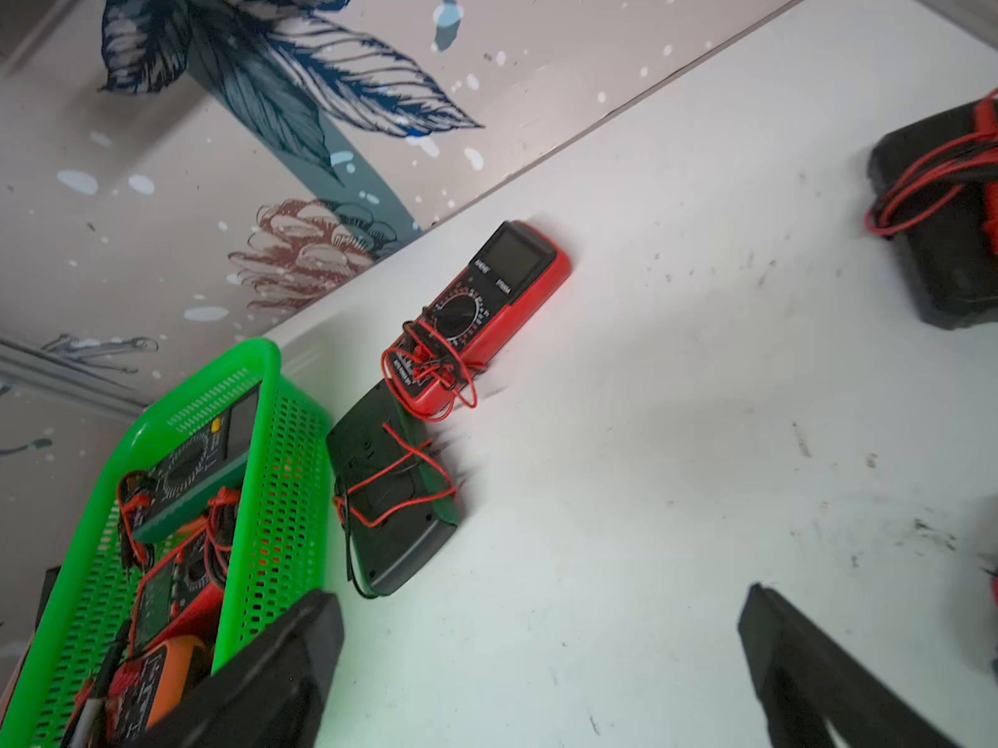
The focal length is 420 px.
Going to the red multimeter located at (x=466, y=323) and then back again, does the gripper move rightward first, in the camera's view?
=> No
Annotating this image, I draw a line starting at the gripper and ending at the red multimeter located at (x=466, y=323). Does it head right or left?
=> Left
